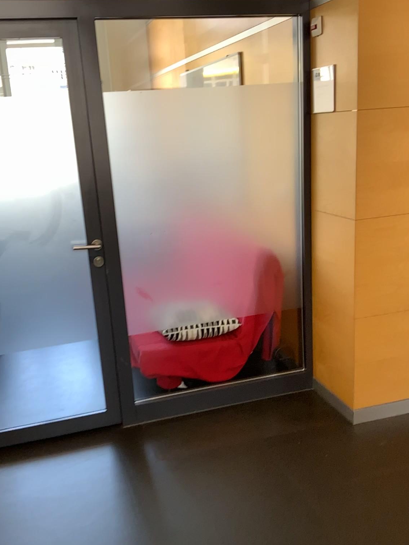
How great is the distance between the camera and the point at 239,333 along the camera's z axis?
10.9 ft

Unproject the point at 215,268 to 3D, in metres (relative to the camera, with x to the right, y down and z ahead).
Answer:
(0.06, -0.02, 3.15)

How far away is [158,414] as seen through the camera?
3.15m

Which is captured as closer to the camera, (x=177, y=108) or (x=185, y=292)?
(x=177, y=108)

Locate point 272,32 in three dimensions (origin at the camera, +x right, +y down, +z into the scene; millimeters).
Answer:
(384, -1356, 3276)

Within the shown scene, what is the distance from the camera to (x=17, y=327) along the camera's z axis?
2.89m

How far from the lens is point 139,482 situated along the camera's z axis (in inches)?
103

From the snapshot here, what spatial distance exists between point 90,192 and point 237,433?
1441mm

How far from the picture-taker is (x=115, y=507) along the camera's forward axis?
2456mm

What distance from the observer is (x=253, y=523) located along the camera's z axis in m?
2.30

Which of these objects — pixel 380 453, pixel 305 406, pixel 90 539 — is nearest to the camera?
pixel 90 539

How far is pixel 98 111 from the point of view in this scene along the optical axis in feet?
9.01

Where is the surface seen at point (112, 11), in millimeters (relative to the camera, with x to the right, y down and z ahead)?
(-426, -1210, 2679)

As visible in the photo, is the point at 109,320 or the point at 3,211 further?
the point at 109,320

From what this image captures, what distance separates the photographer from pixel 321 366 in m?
3.28

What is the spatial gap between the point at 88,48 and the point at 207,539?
2183 millimetres

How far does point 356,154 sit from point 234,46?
5.22ft

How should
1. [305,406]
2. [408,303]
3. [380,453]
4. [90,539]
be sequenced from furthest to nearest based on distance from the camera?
[305,406] > [408,303] > [380,453] > [90,539]

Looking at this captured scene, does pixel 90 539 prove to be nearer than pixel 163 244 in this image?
Yes

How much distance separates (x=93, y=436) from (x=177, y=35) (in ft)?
10.6

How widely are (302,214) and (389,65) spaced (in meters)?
0.91

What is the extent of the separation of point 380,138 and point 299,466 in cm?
157

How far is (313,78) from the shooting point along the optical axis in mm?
2877
